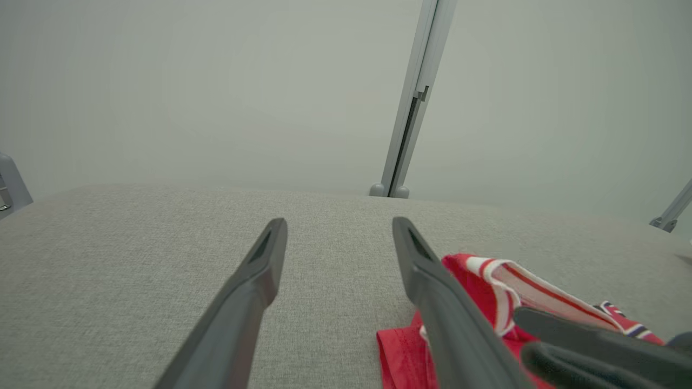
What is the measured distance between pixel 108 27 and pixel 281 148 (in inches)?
16.49

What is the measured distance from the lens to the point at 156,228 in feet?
0.900

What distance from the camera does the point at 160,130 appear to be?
2.054ft

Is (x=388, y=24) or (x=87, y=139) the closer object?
(x=388, y=24)

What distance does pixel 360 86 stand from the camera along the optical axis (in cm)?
61.5

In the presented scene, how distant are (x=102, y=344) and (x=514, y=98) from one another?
836mm

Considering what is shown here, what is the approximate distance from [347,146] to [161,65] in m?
0.448

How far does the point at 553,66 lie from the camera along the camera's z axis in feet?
2.013

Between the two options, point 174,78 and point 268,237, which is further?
point 174,78

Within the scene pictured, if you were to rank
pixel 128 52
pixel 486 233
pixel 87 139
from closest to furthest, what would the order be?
pixel 486 233, pixel 128 52, pixel 87 139

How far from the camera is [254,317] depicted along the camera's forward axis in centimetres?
7.2

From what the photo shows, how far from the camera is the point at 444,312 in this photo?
66 mm

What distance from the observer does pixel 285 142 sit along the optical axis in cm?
66.9

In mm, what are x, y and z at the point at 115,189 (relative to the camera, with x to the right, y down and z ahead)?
(-313, -21, 350)

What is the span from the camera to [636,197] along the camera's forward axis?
33.09 inches

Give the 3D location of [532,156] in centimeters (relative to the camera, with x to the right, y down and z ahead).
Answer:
(52.8, -13.8, 73.6)

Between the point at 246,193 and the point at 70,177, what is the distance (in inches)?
25.80

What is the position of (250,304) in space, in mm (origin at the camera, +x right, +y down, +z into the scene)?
(-26, 27, 70)

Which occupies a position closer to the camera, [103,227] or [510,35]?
[103,227]

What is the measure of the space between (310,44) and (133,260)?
0.528 m

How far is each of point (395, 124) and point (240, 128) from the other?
38.2cm

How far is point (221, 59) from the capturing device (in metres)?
0.562

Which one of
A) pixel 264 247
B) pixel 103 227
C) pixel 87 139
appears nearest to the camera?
pixel 264 247
